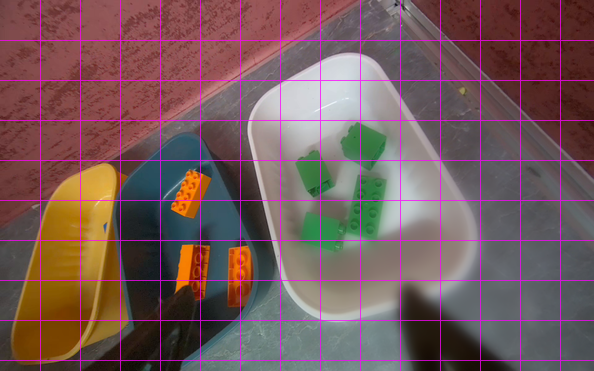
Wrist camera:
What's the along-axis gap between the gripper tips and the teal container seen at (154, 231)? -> 0.193 metres.
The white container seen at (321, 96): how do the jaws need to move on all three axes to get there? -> Right 0.041 metres, up 0.055 metres, forward 0.240 metres.
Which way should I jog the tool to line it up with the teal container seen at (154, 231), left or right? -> Left.
